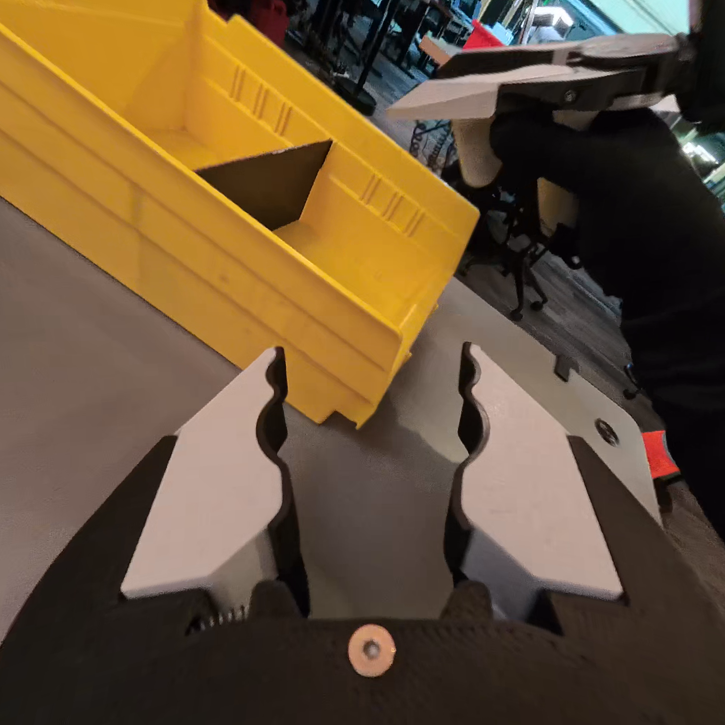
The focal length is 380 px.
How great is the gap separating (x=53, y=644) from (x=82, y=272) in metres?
0.231

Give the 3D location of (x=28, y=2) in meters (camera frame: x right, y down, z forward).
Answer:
(-0.183, -0.197, 0.230)

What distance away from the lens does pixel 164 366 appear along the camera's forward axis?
216mm

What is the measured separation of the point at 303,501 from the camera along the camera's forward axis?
0.668ft

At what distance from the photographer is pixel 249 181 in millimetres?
257

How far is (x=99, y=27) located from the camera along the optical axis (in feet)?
0.877

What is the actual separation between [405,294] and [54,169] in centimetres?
26.0

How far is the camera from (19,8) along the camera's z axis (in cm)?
22.7

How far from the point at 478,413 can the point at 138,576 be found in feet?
0.256

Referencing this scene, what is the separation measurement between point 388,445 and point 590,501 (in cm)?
19.0

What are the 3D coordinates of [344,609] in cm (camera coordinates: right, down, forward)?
(-0.8, 12.2, 17.9)

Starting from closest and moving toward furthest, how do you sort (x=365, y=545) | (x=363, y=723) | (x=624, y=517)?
(x=363, y=723) < (x=624, y=517) < (x=365, y=545)

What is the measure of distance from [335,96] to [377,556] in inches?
13.35

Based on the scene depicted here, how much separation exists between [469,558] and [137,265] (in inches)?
8.80

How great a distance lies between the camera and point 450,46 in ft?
4.698

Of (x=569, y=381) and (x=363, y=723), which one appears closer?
(x=363, y=723)

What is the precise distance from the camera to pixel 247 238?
0.167 m

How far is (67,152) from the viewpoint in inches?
7.30

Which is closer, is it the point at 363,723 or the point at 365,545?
the point at 363,723

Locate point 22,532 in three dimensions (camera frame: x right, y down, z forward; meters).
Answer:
(-0.130, 0.066, 0.145)

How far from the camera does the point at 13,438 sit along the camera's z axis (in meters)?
0.163

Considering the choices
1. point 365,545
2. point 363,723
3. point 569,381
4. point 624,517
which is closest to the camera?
point 363,723
